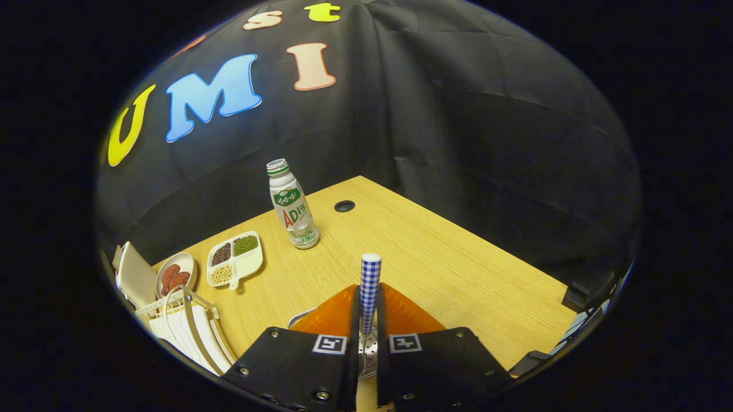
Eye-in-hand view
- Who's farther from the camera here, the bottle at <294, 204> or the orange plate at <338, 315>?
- the bottle
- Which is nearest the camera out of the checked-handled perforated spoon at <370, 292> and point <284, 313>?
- the checked-handled perforated spoon at <370, 292>
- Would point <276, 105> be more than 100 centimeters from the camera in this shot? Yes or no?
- no
